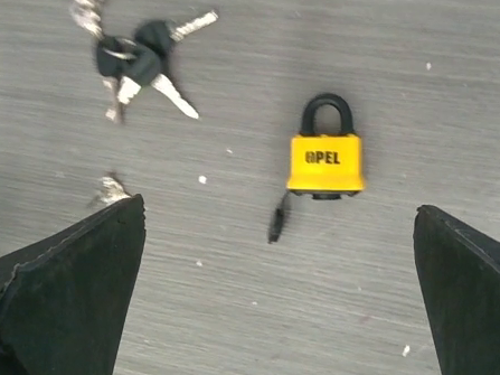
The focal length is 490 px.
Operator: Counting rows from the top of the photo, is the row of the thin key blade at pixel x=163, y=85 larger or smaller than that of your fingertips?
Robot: smaller
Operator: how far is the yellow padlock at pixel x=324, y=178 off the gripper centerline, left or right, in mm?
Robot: 29 millimetres to the right
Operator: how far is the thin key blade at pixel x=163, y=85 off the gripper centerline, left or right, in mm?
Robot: 81 millimetres to the left
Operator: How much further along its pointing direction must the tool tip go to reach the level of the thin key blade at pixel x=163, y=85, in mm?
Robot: 172 millimetres
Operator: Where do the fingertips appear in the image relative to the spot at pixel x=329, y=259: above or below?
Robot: above
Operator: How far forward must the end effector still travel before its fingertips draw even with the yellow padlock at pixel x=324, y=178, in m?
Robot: 0.101 metres
